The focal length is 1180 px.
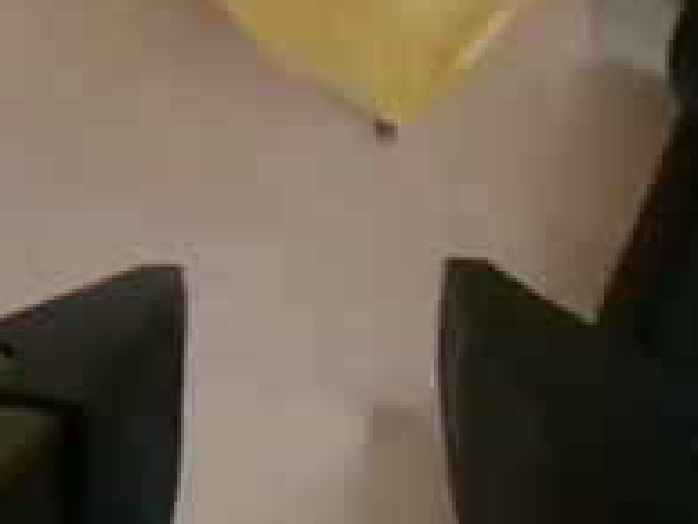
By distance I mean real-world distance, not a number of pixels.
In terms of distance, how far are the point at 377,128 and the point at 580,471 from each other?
3.51 inches

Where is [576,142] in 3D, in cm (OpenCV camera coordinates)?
(3.2, -1.8, 17.4)

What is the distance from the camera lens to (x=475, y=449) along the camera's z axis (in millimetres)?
96

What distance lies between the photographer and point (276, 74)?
0.149 metres

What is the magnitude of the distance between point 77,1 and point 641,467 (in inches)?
3.57

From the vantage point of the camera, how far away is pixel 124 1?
0.449 ft

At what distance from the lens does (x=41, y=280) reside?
14.5 centimetres

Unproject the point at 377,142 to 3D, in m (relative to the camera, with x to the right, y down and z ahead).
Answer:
(0.004, -0.016, 0.159)

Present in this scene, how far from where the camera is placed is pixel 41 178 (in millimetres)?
140

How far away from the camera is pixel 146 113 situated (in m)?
0.143

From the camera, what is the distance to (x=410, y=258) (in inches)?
6.62

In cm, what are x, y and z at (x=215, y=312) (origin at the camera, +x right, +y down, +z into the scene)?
(-1.8, 0.6, 15.8)

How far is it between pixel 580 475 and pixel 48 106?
8.6cm

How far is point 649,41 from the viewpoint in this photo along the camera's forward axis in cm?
17.1

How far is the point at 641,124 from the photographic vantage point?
17.8 centimetres
